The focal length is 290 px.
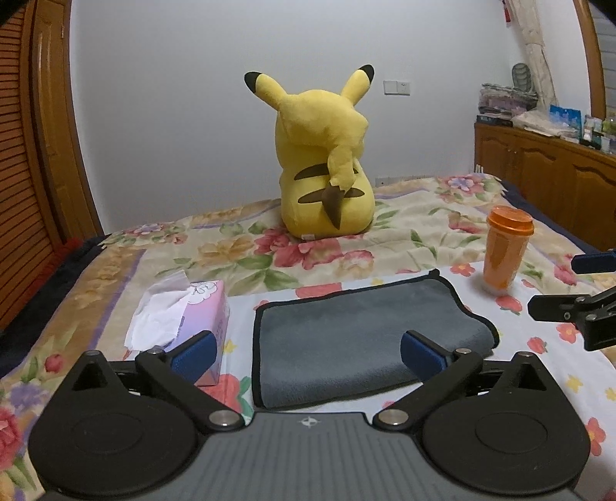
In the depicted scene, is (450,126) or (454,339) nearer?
(454,339)

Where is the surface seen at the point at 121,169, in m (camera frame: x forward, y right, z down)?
(1.393, -1.153, -0.595)

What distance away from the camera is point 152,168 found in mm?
1436

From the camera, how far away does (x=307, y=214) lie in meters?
0.637

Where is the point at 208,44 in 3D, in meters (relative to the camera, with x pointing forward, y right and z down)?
(1.141, -0.566, -1.218)

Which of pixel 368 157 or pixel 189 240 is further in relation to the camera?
pixel 368 157

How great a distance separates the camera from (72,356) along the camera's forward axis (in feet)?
1.122

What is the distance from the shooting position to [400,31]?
121.9cm

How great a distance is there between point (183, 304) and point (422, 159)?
1.736 m

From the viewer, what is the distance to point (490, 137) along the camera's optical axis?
56.43 inches

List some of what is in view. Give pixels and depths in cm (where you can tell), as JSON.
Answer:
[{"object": "wooden door", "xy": [46, 135]}, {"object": "yellow plush toy", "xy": [327, 162], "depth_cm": 61.2}, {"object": "pink tissue box", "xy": [193, 319], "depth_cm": 33.0}, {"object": "grey towel", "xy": [347, 335], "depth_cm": 35.3}, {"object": "wooden cabinet", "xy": [546, 169], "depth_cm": 105.0}, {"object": "orange lidded cup", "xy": [504, 246], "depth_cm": 36.2}]

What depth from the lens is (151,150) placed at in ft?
4.537

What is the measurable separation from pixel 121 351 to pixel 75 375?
394 mm

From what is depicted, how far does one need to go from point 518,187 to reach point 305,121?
1.455m

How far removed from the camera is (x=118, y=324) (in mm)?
429

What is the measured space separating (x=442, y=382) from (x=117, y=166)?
1.901 metres

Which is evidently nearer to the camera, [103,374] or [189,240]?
[103,374]

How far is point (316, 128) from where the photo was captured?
1.802ft
